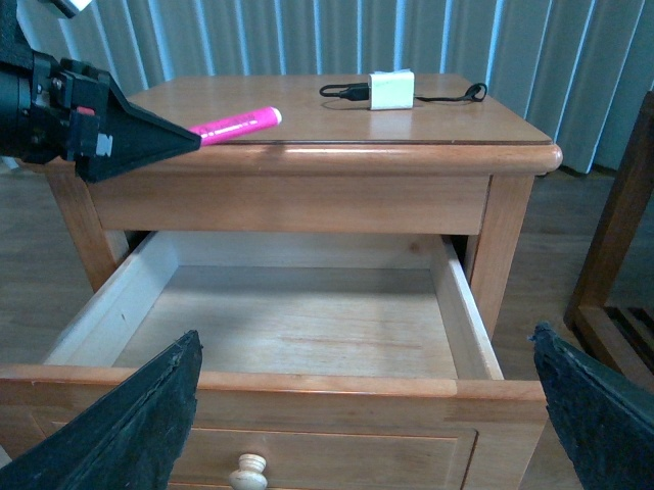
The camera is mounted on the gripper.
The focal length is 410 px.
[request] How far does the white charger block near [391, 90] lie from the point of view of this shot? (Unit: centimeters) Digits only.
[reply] 43.9
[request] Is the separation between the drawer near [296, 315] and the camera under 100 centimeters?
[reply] Yes.
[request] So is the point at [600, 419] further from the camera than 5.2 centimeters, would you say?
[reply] Yes.
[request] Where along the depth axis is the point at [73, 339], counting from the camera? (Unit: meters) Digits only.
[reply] 0.336
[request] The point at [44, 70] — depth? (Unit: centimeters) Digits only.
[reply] 19.3
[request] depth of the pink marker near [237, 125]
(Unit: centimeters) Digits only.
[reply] 29.8
